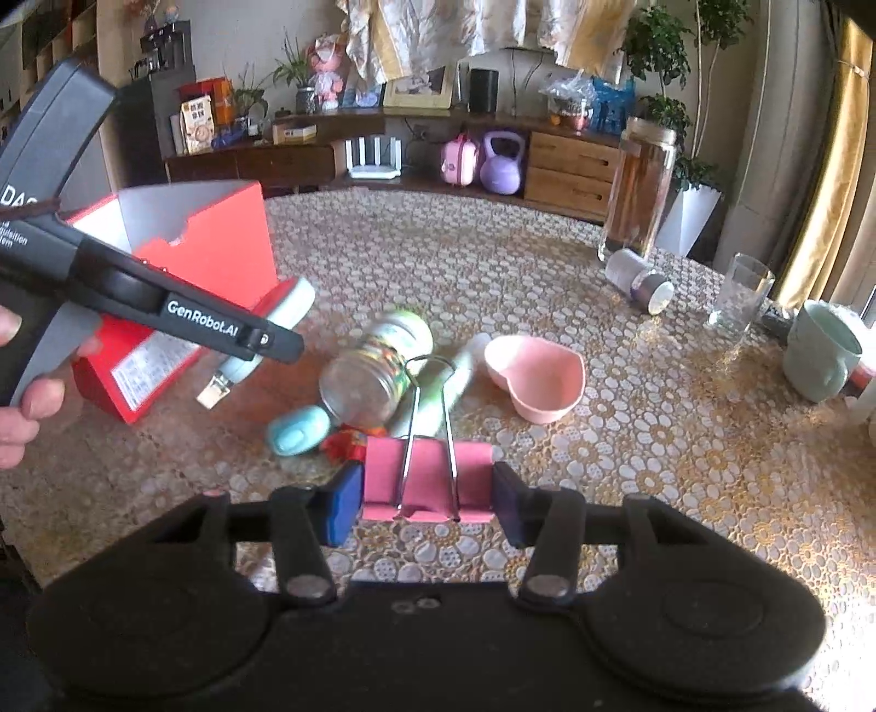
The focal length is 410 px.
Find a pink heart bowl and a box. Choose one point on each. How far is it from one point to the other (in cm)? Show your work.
Pink heart bowl: at (542, 377), depth ≈ 28.5 cm
Box: at (205, 233), depth ≈ 27.1 cm
Difference across the image ≈ 28.1 cm
Depth difference = 28.5 − 27.1 = 1.4 cm
Distance = √(difference across the image² + depth difference²) = √(28.1² + 1.4²) = 28.1 cm
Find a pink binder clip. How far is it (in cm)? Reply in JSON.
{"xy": [415, 478], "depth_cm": 13.8}
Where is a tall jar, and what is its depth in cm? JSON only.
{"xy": [643, 176], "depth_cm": 35.2}
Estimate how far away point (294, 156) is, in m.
1.64
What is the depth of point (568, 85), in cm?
124.7
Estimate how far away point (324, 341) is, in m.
0.32
